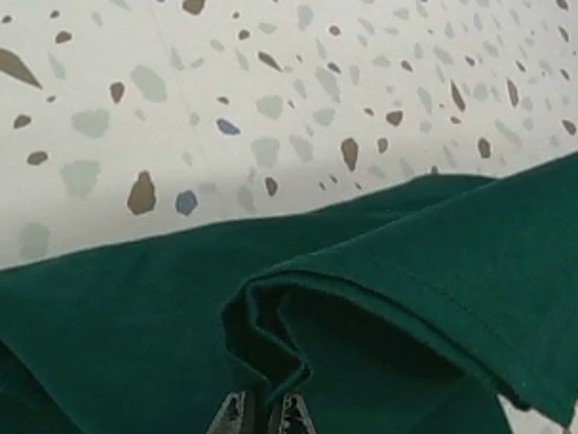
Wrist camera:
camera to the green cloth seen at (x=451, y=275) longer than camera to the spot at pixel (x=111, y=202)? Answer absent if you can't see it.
Nope.

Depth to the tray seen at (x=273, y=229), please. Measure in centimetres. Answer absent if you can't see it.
absent

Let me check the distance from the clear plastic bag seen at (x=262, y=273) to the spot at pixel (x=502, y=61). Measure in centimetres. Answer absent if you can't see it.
absent

